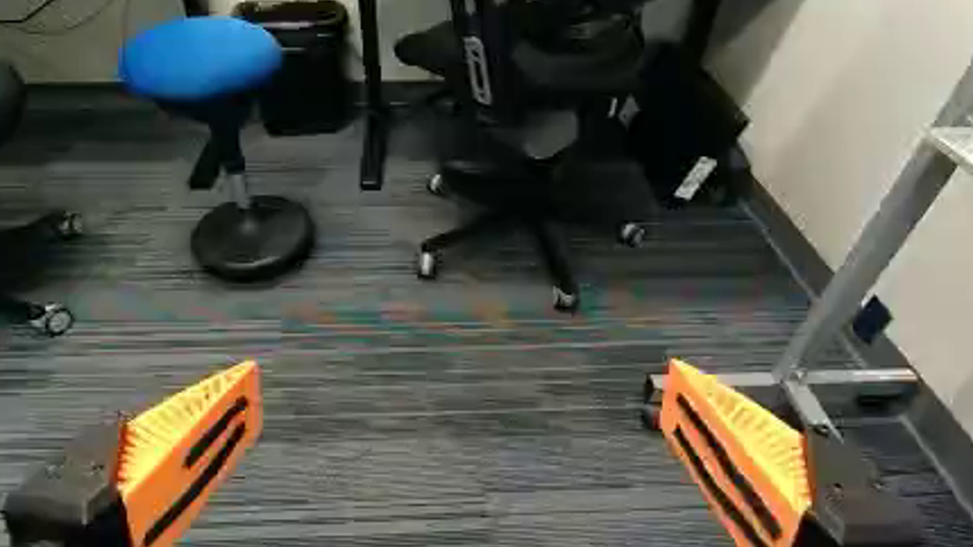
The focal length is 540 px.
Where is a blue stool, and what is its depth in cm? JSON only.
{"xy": [202, 69], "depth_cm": 104.5}
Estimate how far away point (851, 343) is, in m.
1.27
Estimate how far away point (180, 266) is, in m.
1.46
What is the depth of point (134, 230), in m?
1.57
